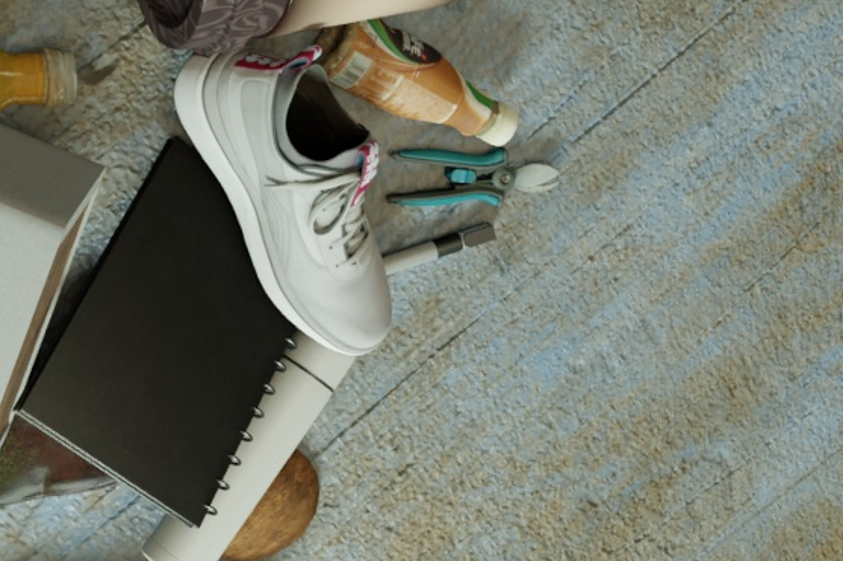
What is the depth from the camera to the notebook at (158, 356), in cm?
99.4
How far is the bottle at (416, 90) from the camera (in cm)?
104.4
